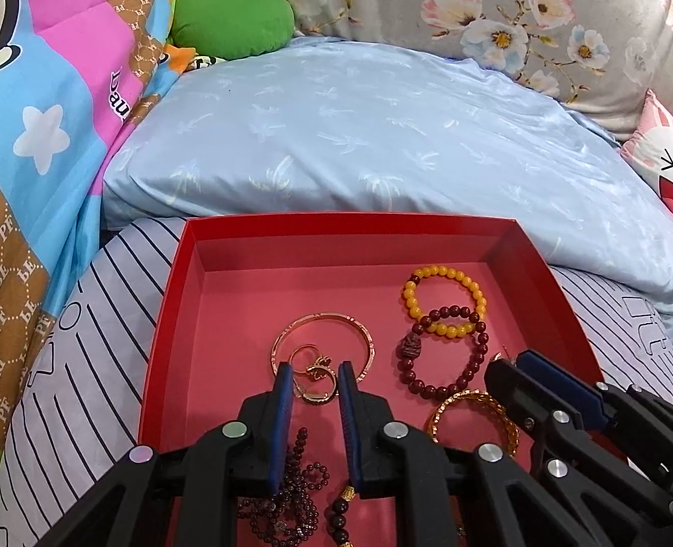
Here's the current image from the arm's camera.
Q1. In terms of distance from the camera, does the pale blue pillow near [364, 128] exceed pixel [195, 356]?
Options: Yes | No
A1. Yes

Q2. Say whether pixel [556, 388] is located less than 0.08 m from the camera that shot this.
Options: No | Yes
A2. No

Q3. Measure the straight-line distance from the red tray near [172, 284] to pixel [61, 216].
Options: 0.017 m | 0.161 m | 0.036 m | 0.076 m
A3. 0.161 m

